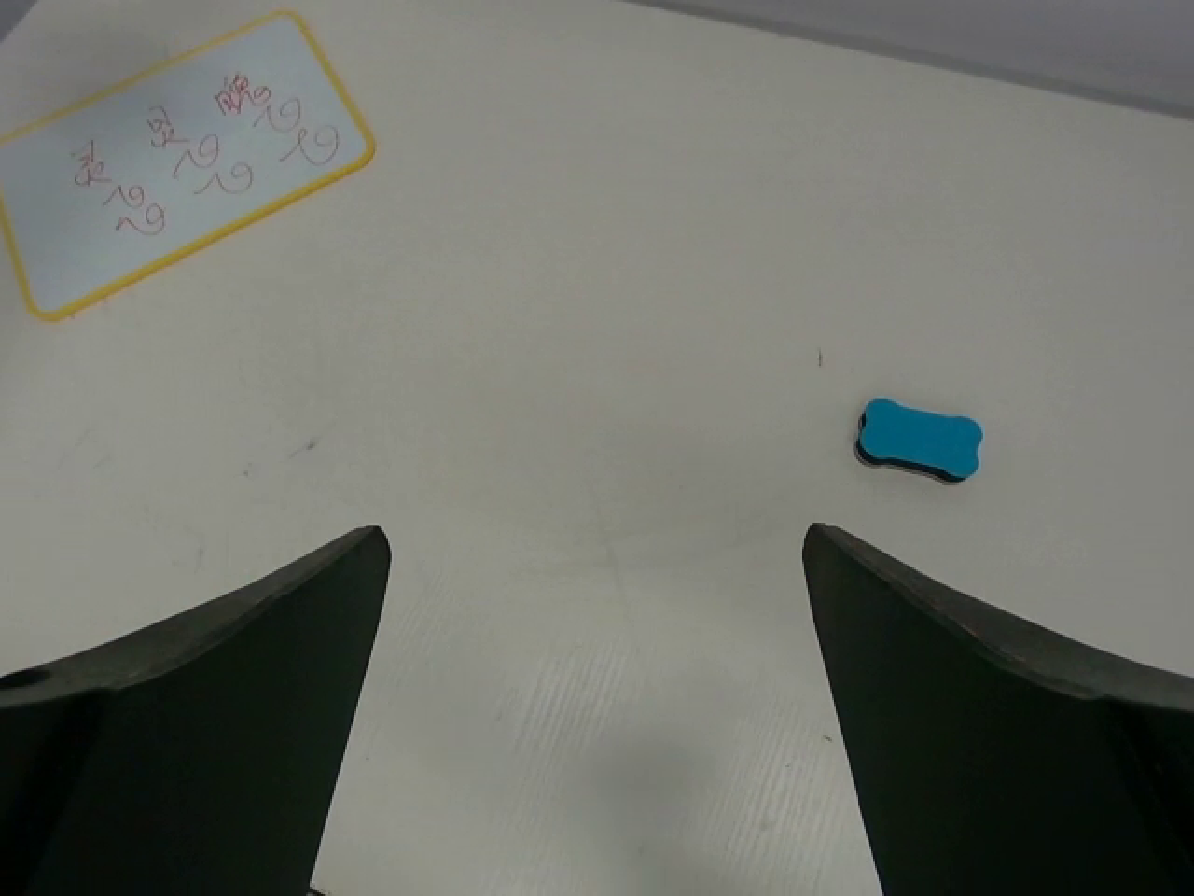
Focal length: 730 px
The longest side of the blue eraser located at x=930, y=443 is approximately 7 centimetres.
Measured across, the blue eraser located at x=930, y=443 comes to 4 centimetres.
